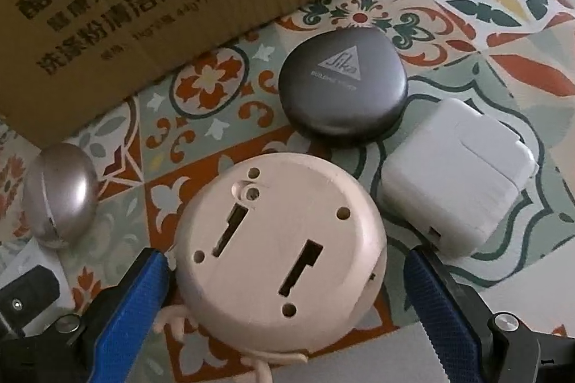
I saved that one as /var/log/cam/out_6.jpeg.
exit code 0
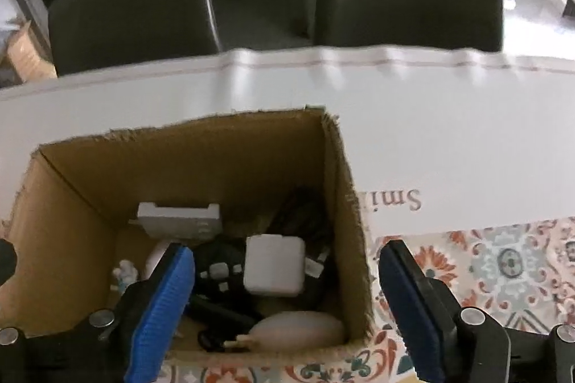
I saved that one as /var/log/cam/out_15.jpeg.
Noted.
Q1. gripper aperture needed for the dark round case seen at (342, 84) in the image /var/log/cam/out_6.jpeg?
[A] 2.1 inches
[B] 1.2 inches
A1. A

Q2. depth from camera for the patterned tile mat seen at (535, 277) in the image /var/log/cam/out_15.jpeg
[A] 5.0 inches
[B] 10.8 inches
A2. B

